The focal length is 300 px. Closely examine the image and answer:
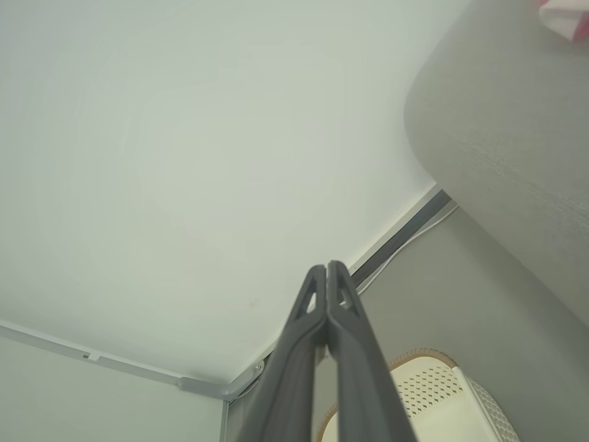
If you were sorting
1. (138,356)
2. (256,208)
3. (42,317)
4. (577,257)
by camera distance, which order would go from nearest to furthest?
(577,257) < (256,208) < (42,317) < (138,356)

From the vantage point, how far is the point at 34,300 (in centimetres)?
77.5

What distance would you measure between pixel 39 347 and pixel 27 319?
0.255 feet

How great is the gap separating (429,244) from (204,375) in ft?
2.733

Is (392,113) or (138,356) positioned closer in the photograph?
(392,113)

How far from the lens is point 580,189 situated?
17.1cm

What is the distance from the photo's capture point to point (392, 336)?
2.138 ft

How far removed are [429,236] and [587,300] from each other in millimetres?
552

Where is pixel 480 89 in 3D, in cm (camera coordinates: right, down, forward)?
(17.9, -12.8, 28.4)

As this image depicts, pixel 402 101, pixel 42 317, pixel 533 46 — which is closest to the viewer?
pixel 533 46

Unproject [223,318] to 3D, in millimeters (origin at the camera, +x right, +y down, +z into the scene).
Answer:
(-205, 281, 875)

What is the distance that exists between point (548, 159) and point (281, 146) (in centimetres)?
49.7

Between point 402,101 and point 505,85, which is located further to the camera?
point 402,101

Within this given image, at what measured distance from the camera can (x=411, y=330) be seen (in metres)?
0.618

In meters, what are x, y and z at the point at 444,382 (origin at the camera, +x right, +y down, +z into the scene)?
(0.237, 0.257, 0.439)

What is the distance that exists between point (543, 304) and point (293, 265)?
0.544 metres

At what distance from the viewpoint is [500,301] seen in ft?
1.617

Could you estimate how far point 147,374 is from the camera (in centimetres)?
91.4

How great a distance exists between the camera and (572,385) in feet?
1.144

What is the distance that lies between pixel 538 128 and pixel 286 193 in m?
0.521

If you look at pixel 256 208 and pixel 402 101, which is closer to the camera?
pixel 402 101

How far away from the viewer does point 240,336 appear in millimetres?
925

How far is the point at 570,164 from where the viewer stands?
0.180 m
